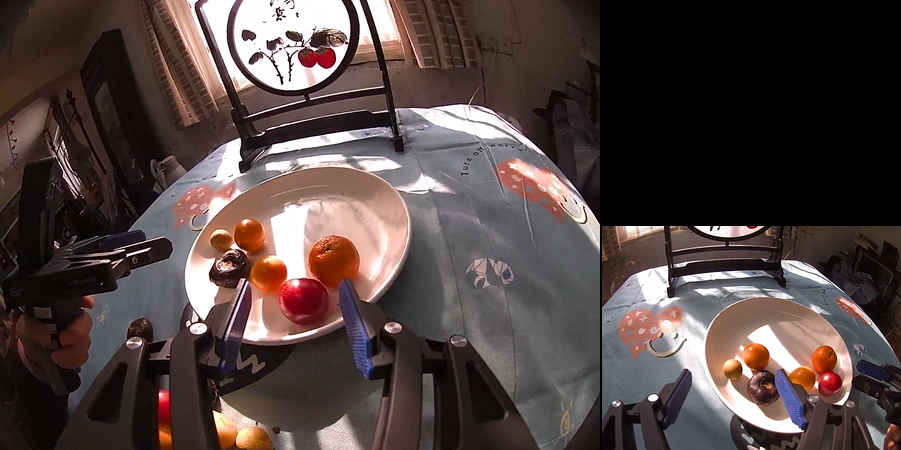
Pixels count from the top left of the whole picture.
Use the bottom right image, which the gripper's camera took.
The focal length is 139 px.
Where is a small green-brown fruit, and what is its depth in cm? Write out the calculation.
Pixel: (732, 369)
Endpoints: (725, 362), (740, 376)
Size in the image = sqrt((740 - 725)**2 + (376 - 362)**2) = 21 px
Actual size ~ 2.7 cm
Depth = focal length * actual size / size in the image = 139 * 2.7 / 21 = 17.9 cm
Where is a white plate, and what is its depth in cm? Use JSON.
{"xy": [778, 308], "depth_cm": 28.5}
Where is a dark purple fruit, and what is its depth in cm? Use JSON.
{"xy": [762, 388], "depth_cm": 15.7}
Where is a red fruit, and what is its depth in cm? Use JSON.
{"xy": [830, 383], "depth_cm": 14.9}
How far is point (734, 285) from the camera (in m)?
0.376
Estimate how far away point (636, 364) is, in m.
0.192
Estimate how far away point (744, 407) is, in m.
0.146
